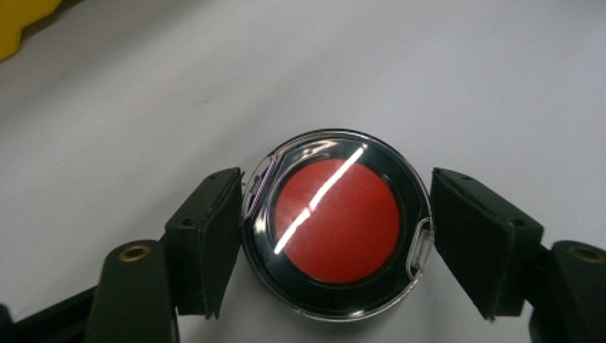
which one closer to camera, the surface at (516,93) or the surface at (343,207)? the surface at (343,207)
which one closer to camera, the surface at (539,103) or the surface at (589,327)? the surface at (589,327)
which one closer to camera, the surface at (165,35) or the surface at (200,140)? the surface at (200,140)
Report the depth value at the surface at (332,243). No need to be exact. 8 cm
